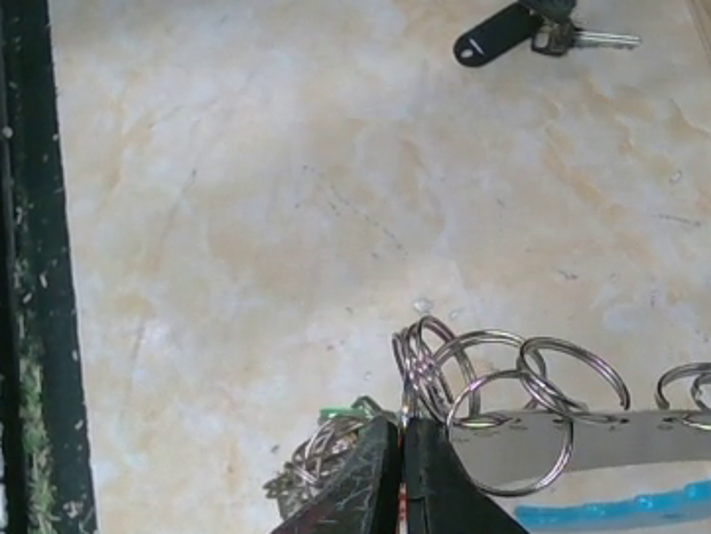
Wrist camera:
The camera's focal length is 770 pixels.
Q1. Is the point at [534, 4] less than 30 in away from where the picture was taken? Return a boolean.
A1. True

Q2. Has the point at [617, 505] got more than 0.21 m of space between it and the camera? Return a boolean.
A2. True

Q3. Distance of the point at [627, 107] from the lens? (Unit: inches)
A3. Approx. 14 in

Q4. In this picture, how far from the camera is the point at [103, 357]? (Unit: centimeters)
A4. Approx. 37 cm

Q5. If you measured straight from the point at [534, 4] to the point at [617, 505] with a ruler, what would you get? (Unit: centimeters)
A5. Approx. 21 cm

